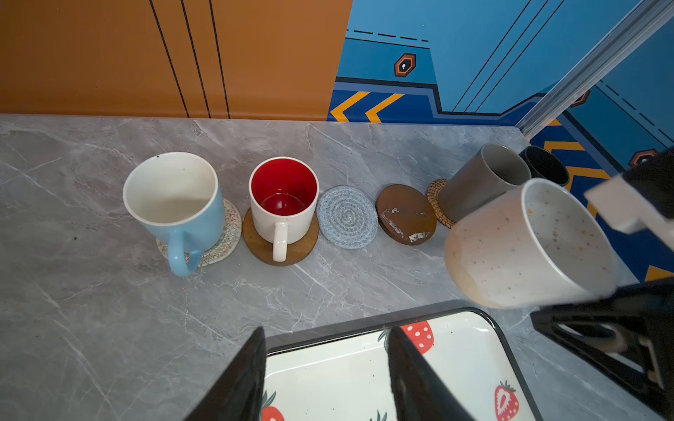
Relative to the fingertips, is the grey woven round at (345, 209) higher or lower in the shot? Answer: In the shot, the grey woven round at (345, 209) appears higher than the fingertips.
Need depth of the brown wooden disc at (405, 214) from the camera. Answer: The depth is 405 mm.
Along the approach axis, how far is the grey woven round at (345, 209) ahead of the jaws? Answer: 286 mm or so.
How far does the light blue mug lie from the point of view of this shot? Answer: Its depth is about 285 mm.
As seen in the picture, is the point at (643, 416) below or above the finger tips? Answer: In the picture, the point at (643, 416) is below the finger tips.
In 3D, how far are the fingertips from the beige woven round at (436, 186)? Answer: It's 434 mm.
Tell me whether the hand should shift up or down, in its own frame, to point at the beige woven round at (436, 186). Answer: In gripper coordinates, the vertical direction toward the beige woven round at (436, 186) is down.
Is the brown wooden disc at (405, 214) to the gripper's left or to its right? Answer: Right for the brown wooden disc at (405, 214).
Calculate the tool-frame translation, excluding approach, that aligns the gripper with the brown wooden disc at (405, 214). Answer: Move the gripper 137 mm right and 105 mm down.
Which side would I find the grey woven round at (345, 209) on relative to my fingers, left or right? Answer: The answer is right.
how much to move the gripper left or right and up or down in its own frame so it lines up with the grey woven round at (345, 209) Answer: To line the gripper up with the grey woven round at (345, 209) in its own frame, it should move 31 mm right and 92 mm down.
